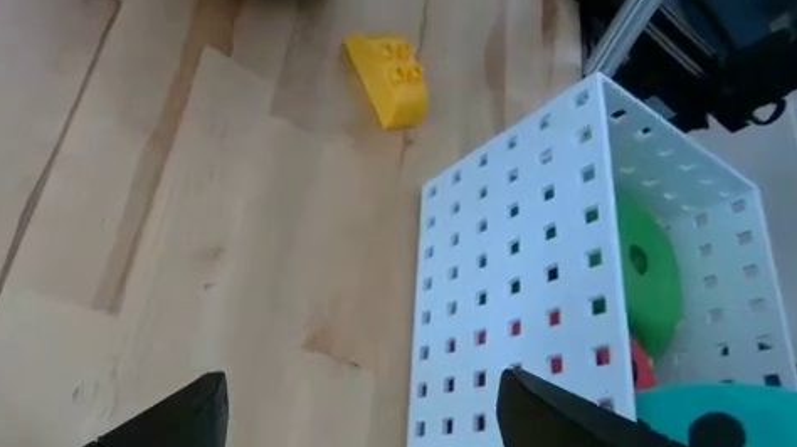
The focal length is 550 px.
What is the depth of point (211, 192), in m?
0.264
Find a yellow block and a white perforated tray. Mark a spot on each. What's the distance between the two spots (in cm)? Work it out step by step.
Yellow block: pixel (379, 51), depth ≈ 32.6 cm
White perforated tray: pixel (518, 278), depth ≈ 24.6 cm
Gap across the image ≈ 15.0 cm
Depth gap = 32.6 - 24.6 = 8.0 cm
Distance = sqrt(gap across the image^2 + depth gap^2) = sqrt(15.0^2 + 8.0^2) = 17.0 cm
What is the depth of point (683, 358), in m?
0.304
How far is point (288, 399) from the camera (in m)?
0.256
